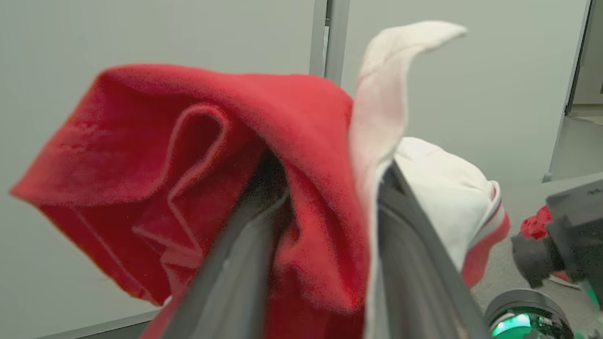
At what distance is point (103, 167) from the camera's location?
0.260 feet

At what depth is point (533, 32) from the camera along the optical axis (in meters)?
1.08

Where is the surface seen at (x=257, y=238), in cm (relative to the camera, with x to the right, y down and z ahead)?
(-0.8, 1.2, 7.1)

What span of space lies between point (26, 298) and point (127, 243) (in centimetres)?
75.7

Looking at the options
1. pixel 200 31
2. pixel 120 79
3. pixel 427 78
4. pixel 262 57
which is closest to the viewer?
pixel 120 79

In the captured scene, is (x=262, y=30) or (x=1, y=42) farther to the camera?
(x=262, y=30)

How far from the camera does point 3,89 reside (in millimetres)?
561

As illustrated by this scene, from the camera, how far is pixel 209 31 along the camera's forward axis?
2.186 ft

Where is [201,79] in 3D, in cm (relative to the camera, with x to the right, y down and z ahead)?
(-1.8, -1.7, 6.9)

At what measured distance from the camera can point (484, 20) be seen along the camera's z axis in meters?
0.97

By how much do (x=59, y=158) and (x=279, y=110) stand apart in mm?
46

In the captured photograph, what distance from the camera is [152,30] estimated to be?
0.62 meters

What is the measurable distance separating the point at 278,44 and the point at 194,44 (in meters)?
0.16

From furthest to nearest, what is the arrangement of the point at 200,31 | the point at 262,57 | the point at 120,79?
1. the point at 262,57
2. the point at 200,31
3. the point at 120,79

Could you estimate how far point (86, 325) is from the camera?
2.469 ft

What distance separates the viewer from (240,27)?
68.8 cm

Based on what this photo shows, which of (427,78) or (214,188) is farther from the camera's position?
(427,78)

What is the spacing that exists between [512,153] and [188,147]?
1343 mm

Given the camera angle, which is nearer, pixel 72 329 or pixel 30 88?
pixel 30 88

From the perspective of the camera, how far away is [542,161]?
131.6 cm

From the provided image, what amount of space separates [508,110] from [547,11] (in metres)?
0.33

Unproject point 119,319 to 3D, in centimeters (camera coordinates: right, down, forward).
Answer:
(-35.0, 28.7, 77.9)

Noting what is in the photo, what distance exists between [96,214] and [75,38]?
0.62 m
